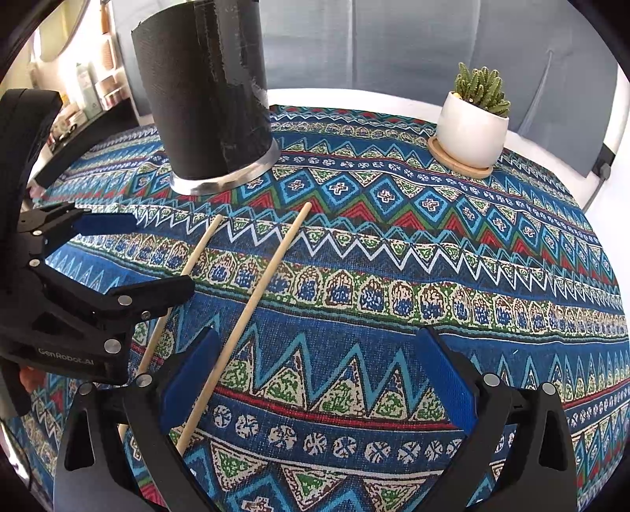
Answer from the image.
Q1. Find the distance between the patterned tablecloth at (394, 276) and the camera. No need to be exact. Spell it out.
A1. Five inches

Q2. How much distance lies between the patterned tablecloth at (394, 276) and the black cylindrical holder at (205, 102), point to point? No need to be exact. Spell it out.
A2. Seven inches

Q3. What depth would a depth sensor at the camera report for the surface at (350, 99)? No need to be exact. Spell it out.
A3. Fourteen inches

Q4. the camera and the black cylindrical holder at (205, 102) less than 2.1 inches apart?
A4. No

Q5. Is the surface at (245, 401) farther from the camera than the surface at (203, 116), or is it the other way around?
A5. The surface at (203, 116)

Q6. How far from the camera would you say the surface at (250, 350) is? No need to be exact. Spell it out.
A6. Four inches

